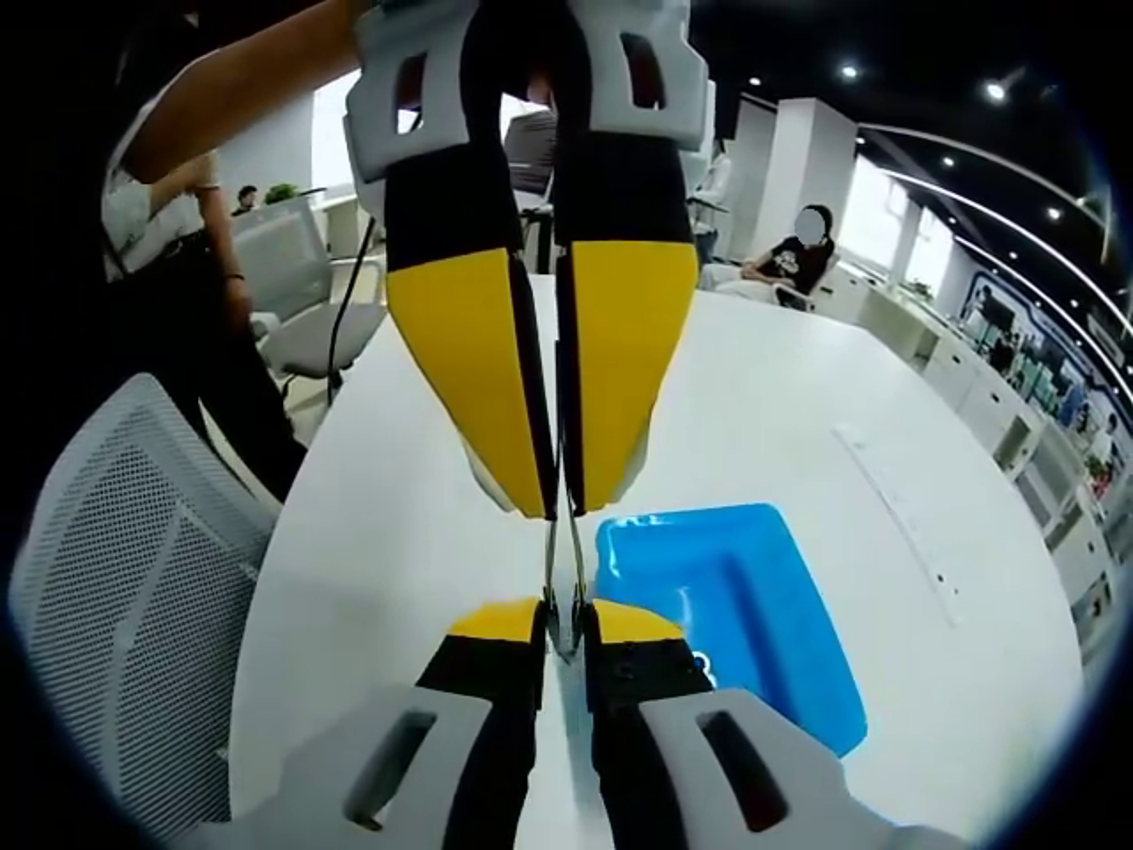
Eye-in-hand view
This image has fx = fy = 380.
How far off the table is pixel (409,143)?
218 millimeters
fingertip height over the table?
86 millimeters
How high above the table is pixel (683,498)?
0 millimeters
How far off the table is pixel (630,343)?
187 millimeters
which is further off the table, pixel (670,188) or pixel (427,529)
Pixel (670,188)
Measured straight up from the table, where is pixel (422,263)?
197 millimeters
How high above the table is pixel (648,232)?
204 millimeters
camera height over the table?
213 millimeters
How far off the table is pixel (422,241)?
200 millimeters
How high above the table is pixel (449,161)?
214 millimeters
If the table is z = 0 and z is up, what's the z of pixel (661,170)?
215 millimeters
